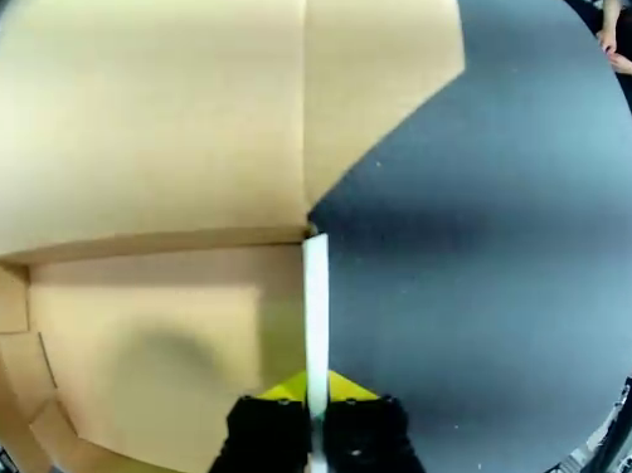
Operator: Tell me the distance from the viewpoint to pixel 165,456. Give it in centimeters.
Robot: I'd say 9.8 centimeters.
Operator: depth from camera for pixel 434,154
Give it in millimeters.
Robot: About 109 millimeters.
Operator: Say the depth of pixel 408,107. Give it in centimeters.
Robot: Maybe 10.8 centimeters.
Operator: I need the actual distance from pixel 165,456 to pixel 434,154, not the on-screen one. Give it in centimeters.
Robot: roughly 22.4 centimeters
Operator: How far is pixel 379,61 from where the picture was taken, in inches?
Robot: About 4.3 inches from the camera.
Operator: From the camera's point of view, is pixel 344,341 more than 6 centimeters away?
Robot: yes
